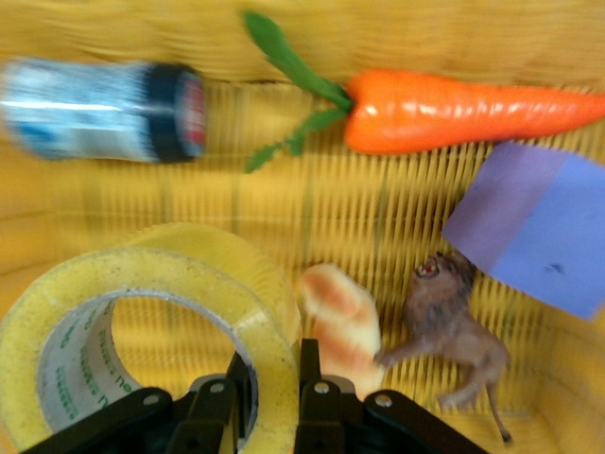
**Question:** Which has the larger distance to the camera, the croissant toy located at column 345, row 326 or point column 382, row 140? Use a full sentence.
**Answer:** Of the croissant toy located at column 345, row 326 and point column 382, row 140, the one with the larger depth is the croissant toy located at column 345, row 326.

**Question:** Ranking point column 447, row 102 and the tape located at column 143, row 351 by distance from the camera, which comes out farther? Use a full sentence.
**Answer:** Given point column 447, row 102 and the tape located at column 143, row 351, the farther one from the lens is the tape located at column 143, row 351.

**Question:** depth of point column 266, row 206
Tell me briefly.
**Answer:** The camera depth at point column 266, row 206 is 221 mm.

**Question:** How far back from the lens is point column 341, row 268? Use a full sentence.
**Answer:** Point column 341, row 268 lies at roughly 231 mm from the camera.

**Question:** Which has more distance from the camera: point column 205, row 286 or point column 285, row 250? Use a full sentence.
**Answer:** Looking at point column 285, row 250 and point column 205, row 286, the one further back is point column 285, row 250.

